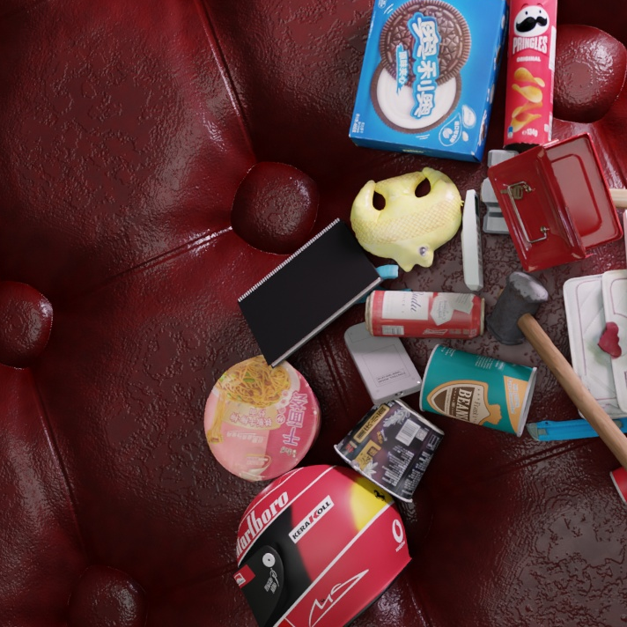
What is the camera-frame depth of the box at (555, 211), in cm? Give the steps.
Edge pixels: (536, 146), (578, 260)
Real size parallel to the image plane ≈ 16.3 cm
Size in the image = √((578 - 536)² + (260 - 146)²) = 121 px
Focal length ≈ 810 px
Distance = focal length × real size / size in the image = 810 × 16.3 / 121 = 109.1 cm
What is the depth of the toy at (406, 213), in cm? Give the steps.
Edge pixels: (350, 219), (461, 219)
Real size parallel to the image plane ≈ 16.5 cm
Size in the image = 461 - 350 = 111 px
Distance = focal length × real size / size in the image = 810 × 16.5 / 111 = 120.4 cm
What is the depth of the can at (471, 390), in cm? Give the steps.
Edge pixels: (424, 376), (531, 402)
Real size parallel to the image plane ≈ 15.6 cm
Size in the image = √((531 - 424)² + (402 - 376)²) = 110 px
Distance = focal length × real size / size in the image = 810 × 15.6 / 110 = 114.9 cm
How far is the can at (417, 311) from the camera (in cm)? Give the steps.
Edge pixels: (365, 313), (484, 316)
Real size parallel to the image plane ≈ 17.3 cm
Size in the image = √((484 - 365)² + (316 - 313)²) = 119 px
Distance = focal length × real size / size in the image = 810 × 17.3 / 119 = 117.8 cm
